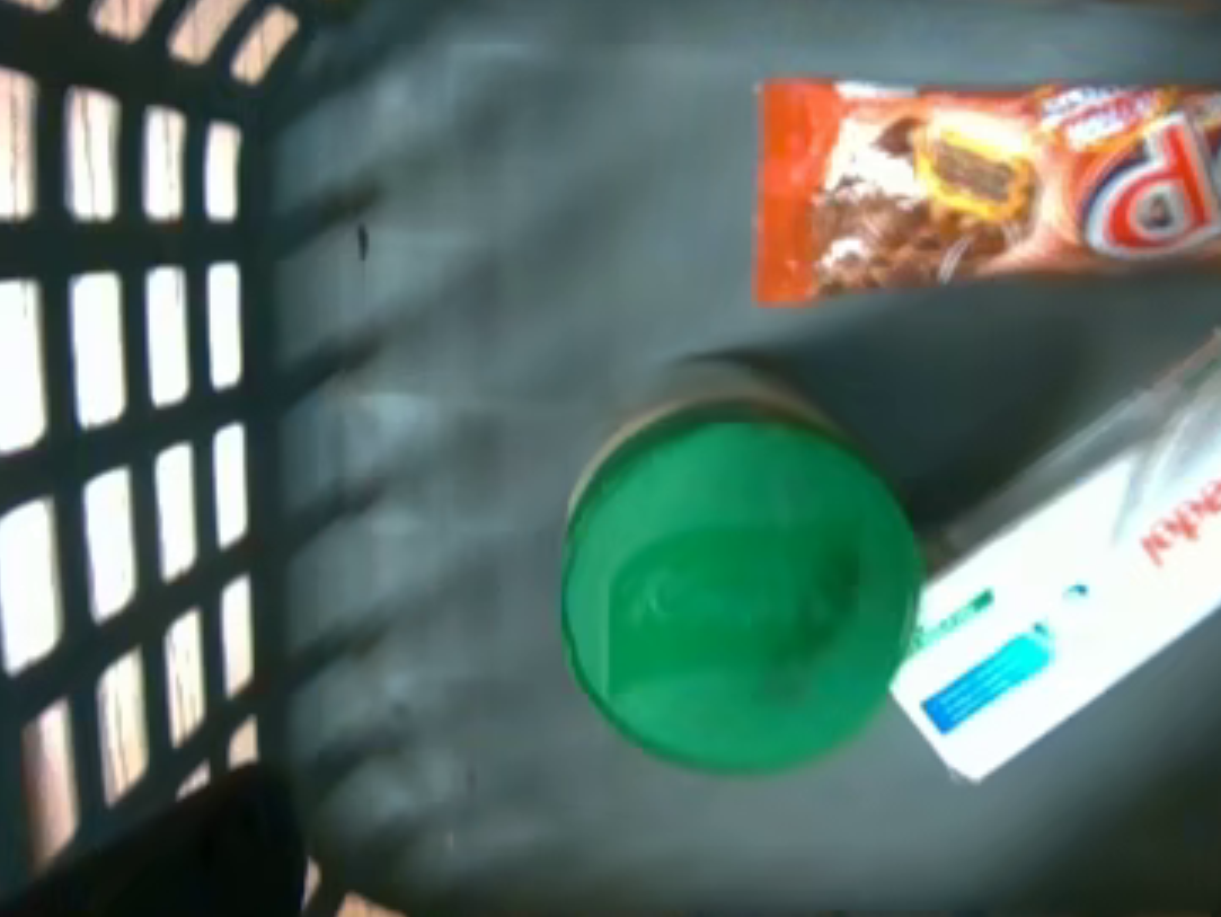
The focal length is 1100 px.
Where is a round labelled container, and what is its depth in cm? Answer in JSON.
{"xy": [739, 543], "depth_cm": 19.1}
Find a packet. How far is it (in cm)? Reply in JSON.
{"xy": [1056, 181], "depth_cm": 25.3}
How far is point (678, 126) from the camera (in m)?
0.258
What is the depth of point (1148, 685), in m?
0.295
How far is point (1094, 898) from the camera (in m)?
0.303
